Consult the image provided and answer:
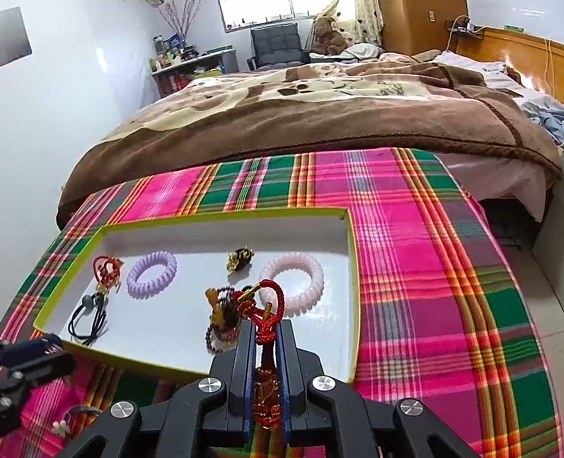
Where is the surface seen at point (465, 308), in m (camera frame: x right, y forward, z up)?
(0.140, 0.175, -0.055)

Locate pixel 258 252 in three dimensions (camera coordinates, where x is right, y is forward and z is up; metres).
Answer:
(-0.022, 0.256, -0.021)

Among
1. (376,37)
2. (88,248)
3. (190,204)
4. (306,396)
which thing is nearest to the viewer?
(306,396)

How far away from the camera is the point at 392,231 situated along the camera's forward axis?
0.255m

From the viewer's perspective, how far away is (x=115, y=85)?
1749mm

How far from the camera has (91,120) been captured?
153.4cm

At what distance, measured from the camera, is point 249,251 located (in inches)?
9.50

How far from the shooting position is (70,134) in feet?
4.440

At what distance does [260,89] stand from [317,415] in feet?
3.833

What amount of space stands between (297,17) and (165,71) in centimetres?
137.9

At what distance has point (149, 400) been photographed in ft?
0.511

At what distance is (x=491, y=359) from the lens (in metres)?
0.140

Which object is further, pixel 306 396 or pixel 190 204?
pixel 190 204

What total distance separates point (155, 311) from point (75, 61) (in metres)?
2.075

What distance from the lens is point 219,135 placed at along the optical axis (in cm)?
74.0

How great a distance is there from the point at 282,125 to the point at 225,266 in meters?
0.565

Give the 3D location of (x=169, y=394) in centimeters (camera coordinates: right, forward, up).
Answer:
(-7.6, 15.9, -11.2)

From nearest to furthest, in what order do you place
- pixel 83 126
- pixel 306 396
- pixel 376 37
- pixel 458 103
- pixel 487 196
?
pixel 306 396
pixel 487 196
pixel 458 103
pixel 83 126
pixel 376 37

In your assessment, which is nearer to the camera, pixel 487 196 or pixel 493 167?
pixel 493 167

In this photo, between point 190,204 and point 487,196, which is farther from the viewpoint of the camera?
point 487,196

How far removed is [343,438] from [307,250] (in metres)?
0.201

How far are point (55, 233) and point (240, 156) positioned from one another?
1318 mm

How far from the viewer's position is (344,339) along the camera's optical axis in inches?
6.96
